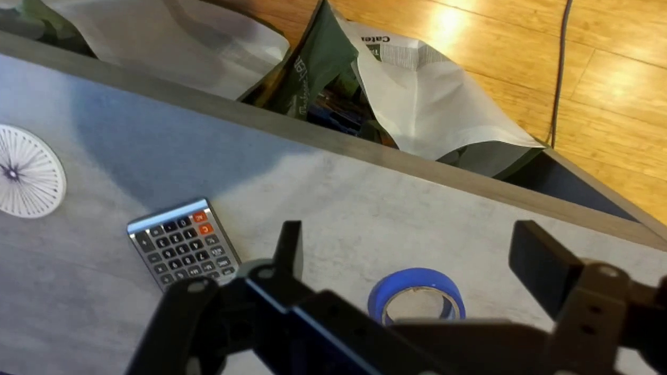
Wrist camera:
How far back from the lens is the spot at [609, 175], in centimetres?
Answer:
115.8
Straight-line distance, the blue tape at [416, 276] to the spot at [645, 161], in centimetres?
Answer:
111.1
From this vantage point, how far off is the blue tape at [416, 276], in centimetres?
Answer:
39.9
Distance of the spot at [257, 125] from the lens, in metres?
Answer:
0.383
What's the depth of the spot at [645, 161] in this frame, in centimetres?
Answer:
113.0
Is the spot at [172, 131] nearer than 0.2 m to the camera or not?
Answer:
No
